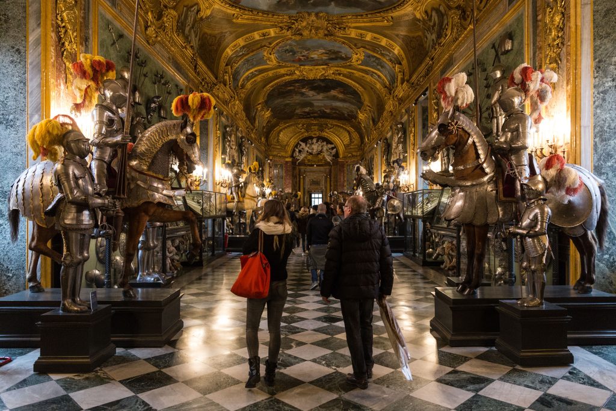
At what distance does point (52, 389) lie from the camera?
3367 millimetres

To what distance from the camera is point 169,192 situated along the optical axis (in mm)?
5098

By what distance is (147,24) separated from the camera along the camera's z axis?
9.87 metres

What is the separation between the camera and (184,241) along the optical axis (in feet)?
35.2

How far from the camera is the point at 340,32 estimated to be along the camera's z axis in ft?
53.3

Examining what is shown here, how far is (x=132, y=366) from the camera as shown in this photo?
12.8 ft

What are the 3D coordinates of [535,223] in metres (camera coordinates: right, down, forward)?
(2.34, 0.19, 4.09)

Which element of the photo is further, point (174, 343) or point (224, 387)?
point (174, 343)

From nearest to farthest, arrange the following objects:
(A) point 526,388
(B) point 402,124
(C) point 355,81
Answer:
(A) point 526,388, (B) point 402,124, (C) point 355,81

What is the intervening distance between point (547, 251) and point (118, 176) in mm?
5009

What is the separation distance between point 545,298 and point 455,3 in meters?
9.40

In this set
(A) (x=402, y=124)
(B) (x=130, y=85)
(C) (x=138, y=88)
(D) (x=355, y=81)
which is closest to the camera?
(B) (x=130, y=85)

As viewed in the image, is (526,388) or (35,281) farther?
(35,281)

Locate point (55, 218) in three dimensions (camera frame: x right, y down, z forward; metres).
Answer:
(-2.62, 0.13, 4.12)

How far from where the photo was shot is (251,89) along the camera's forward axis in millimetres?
22828

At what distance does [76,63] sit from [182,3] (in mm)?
8106

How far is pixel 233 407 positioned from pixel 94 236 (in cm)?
281

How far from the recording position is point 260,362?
408 centimetres

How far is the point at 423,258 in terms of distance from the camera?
427 inches

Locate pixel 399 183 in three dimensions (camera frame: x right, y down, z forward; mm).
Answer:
(3363, -816, 14539)

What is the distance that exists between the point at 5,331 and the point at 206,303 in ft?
9.14

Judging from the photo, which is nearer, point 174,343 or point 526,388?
point 526,388

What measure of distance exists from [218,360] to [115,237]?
1948 millimetres
